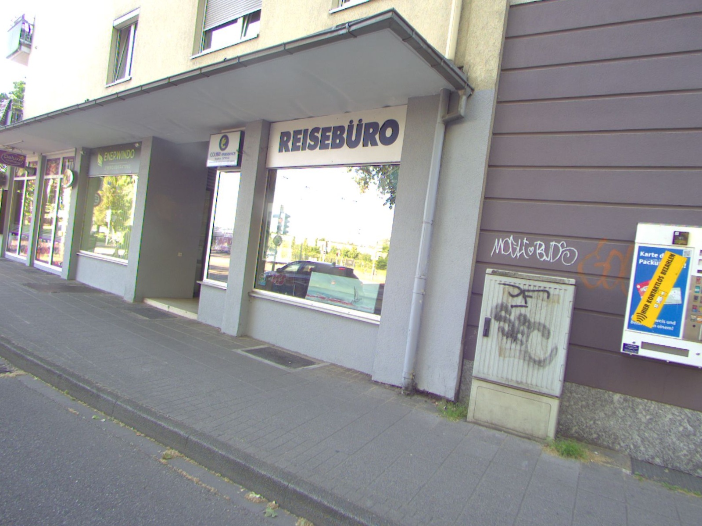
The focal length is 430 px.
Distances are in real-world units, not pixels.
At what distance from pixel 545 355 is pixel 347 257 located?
686 cm

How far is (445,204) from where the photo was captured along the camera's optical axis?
450cm

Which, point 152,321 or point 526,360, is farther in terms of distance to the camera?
point 152,321

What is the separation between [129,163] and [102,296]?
2.76 metres

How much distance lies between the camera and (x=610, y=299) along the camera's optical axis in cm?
366

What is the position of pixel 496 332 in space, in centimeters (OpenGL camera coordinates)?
(131, -60, -381)

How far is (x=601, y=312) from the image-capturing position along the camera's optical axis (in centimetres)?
369

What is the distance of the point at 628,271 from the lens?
3582 millimetres

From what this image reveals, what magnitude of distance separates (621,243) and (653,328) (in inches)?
30.3

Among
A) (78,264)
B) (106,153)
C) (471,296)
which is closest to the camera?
(471,296)

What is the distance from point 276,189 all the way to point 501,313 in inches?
160

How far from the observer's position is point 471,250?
4.25 meters

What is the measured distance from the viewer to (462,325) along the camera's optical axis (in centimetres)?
425

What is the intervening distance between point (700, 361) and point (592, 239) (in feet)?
4.02

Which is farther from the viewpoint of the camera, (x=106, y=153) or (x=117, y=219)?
(x=117, y=219)

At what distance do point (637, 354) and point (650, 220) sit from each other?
111cm

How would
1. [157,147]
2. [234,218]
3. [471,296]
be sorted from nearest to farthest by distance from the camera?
[471,296] < [234,218] < [157,147]

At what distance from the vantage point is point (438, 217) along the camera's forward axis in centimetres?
452

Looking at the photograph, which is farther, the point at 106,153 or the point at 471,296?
the point at 106,153

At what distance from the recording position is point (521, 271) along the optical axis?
405 cm

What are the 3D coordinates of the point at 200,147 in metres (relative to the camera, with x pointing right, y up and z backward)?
(-3.18, 2.36, -9.51)

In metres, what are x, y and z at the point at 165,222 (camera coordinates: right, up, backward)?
(-3.76, 0.79, -9.07)

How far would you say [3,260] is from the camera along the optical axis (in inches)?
567
